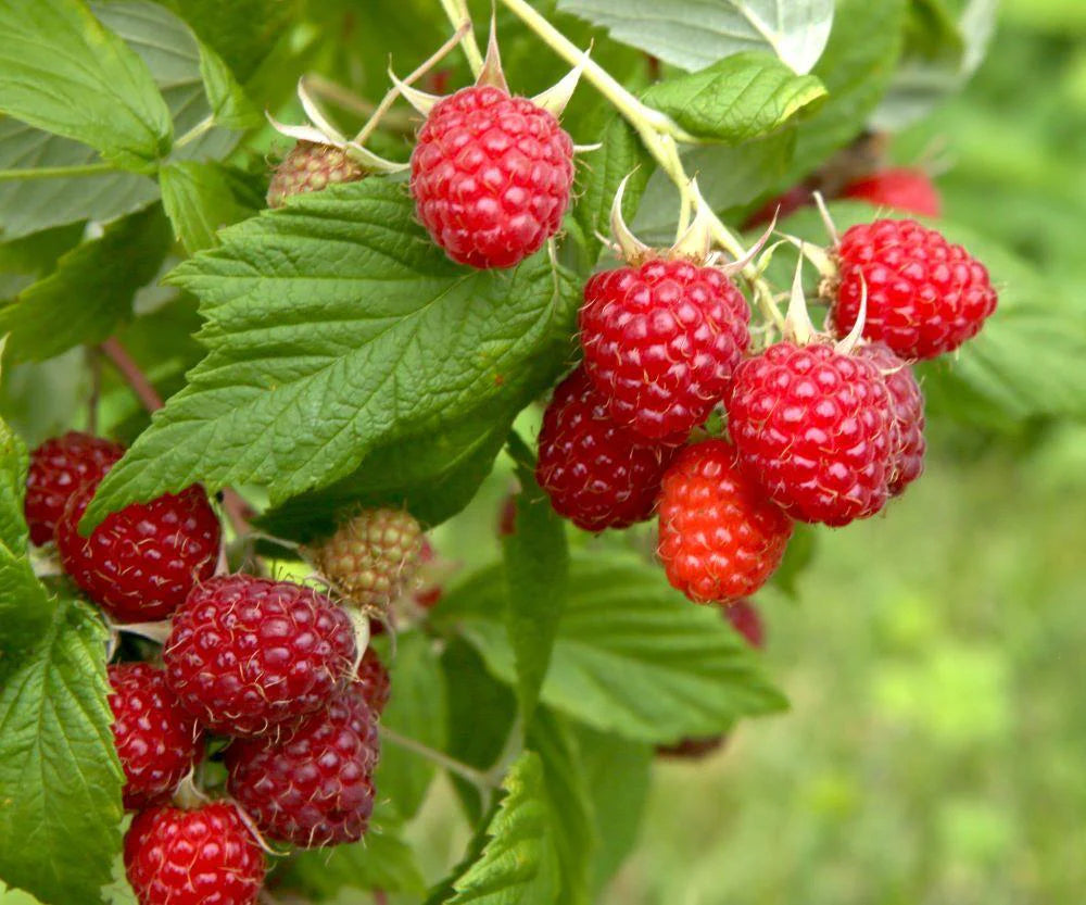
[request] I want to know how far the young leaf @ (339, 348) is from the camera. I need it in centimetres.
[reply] Estimated at 25.3 cm.
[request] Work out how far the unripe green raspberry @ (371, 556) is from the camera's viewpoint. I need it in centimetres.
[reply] That's 26.4 cm.
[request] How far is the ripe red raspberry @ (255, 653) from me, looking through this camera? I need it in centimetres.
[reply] The ripe red raspberry @ (255, 653) sits about 24.9 cm away.
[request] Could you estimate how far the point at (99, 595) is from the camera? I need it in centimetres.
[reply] 25.9 cm.
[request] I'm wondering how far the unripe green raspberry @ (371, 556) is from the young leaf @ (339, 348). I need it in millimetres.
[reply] 27 mm
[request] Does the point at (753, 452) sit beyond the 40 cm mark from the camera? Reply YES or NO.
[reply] NO.
